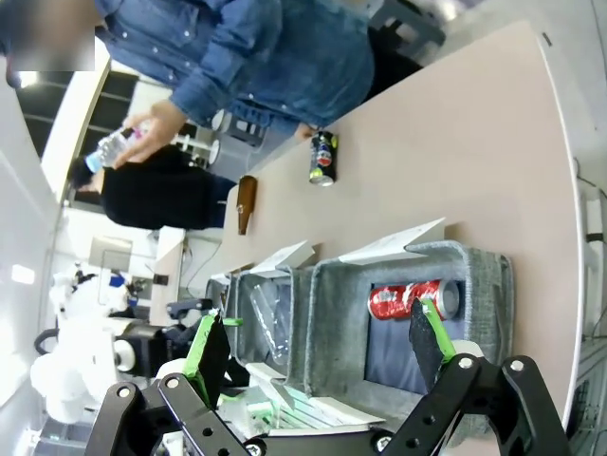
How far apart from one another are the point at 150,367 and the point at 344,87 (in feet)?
2.394

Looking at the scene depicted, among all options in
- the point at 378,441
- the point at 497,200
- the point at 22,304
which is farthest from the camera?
the point at 22,304

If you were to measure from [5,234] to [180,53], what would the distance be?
333.5 cm

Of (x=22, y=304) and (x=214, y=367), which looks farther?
(x=22, y=304)

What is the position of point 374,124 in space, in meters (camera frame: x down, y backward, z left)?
(-0.211, -0.634, -0.135)

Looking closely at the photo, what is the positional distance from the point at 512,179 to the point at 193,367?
0.416 m

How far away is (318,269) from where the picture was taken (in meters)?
0.534

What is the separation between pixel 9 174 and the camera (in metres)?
2.438

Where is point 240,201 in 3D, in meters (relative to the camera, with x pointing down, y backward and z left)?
(-0.104, -1.078, 0.200)

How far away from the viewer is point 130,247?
5.269 metres

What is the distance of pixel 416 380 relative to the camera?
0.446 meters

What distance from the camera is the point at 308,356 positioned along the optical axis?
51.5cm

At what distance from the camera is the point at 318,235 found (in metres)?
0.742

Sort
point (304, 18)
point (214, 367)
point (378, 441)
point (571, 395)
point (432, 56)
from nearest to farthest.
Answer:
point (378, 441) → point (214, 367) → point (571, 395) → point (304, 18) → point (432, 56)

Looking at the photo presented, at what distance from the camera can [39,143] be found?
13.807 feet

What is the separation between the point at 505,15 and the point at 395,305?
5.146 feet

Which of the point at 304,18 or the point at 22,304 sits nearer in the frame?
the point at 304,18

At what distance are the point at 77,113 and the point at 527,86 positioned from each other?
6.177 metres

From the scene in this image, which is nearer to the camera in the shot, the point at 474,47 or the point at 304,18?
the point at 474,47

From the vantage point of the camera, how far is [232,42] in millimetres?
559

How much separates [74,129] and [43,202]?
63.62 inches

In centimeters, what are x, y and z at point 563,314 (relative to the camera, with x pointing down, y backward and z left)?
(8.5, -28.9, -27.8)

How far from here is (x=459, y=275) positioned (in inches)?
16.22
